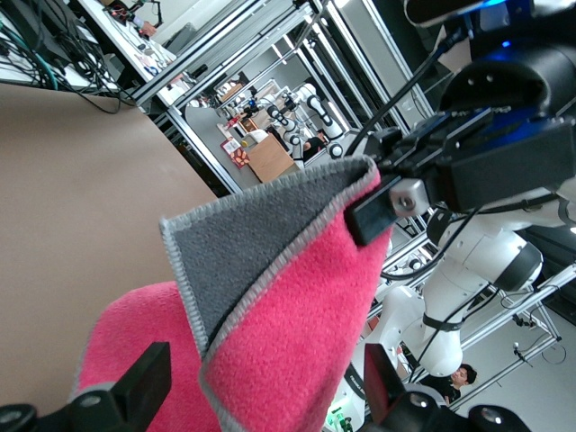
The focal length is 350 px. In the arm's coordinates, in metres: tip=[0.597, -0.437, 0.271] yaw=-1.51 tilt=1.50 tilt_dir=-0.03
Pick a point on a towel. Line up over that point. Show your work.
Towel: at (289, 296)
Where the gripper would land: (268, 351)
Error right in the picture ≈ -0.020 m (measured in the arm's xy plane; from this camera angle, the point appears right of the landing spot)
Error up in the picture ≈ -0.011 m (measured in the arm's xy plane; from this camera angle, the point appears above the landing spot)
Picture right, in the arm's axes = (cos(yaw), sin(yaw)) = (cos(-1.51), sin(-1.51)) = (0.061, -0.998)
Picture up, in the arm's axes = (-sin(yaw), cos(yaw)) = (0.998, 0.061)
Move = error right * picture right + error up * picture up = -0.020 * (0.061, -0.998) + (-0.011) * (0.998, 0.061) = (-0.012, 0.019) m
New position = tip + move = (0.597, -0.437) + (-0.012, 0.019) = (0.585, -0.418) m
Distance to move = sqrt((-0.012)^2 + 0.019^2) = 0.022 m
Lined up before the move (within 0.02 m)? 0.022 >= 0.02, so no
